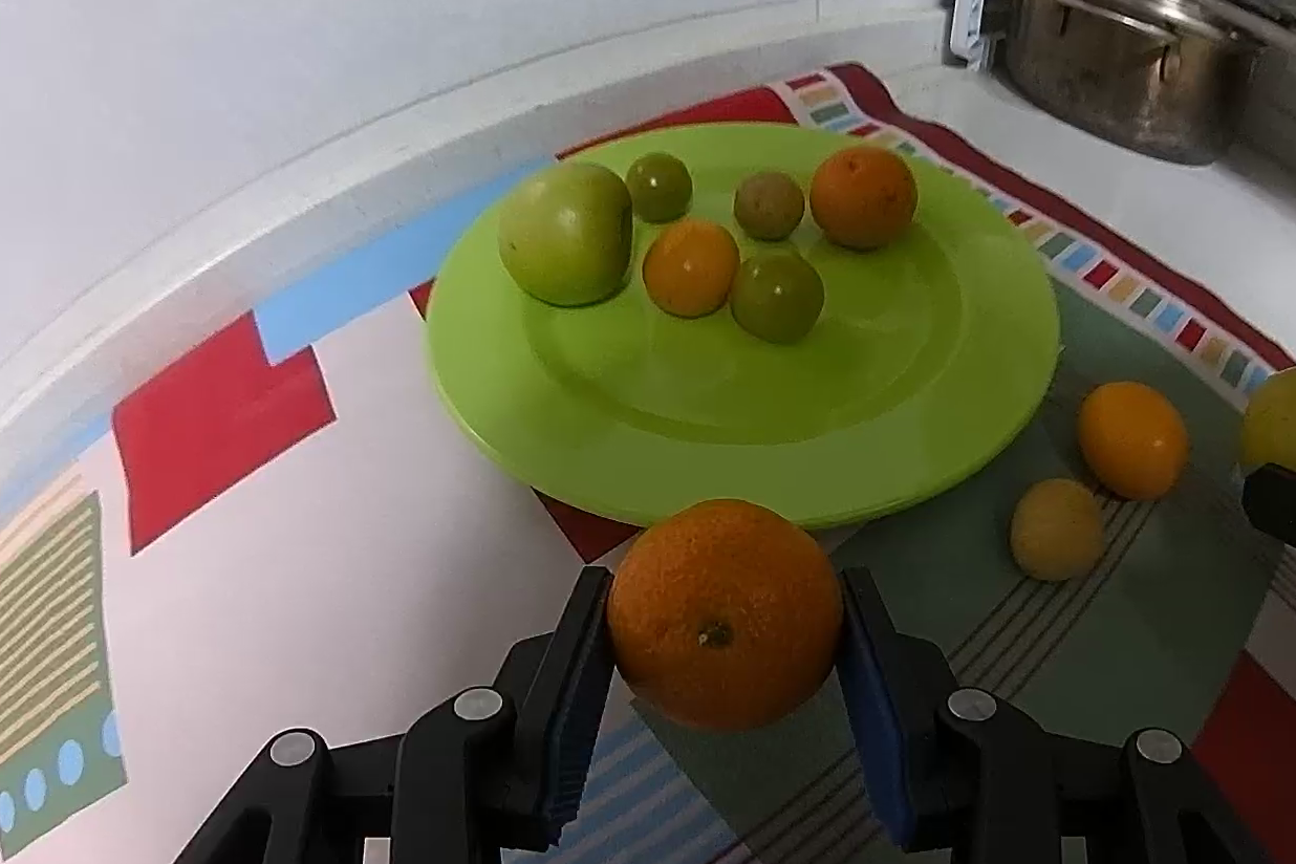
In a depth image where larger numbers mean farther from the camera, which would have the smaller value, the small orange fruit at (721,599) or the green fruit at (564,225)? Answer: The small orange fruit.
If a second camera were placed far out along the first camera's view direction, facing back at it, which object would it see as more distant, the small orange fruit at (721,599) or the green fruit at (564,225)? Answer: The small orange fruit.
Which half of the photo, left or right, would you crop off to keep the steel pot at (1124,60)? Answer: Left.
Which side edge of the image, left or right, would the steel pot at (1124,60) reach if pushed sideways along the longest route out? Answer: Left.
